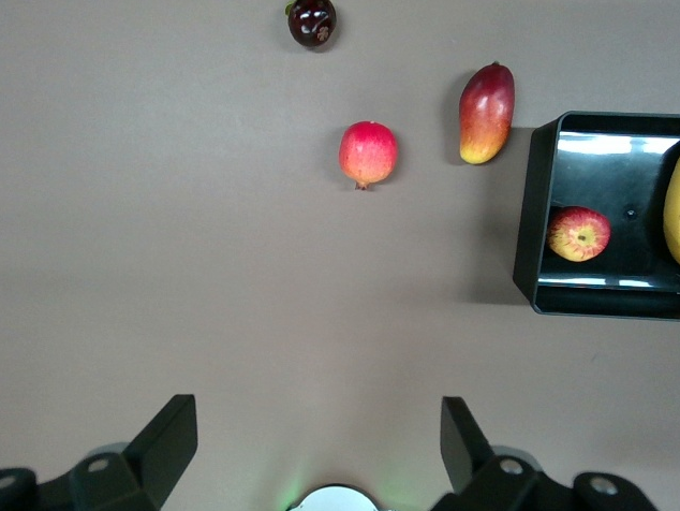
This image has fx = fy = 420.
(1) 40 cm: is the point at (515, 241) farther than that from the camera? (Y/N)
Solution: Y
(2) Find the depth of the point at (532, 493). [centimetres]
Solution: The depth is 9.5 cm.
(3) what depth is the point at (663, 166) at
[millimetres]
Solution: It's 565 mm away.
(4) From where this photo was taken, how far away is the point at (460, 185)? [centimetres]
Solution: Looks like 58.8 cm.
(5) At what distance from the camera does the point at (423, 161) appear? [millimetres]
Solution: Somewhere near 584 mm.
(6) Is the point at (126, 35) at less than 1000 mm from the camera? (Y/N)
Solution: Y
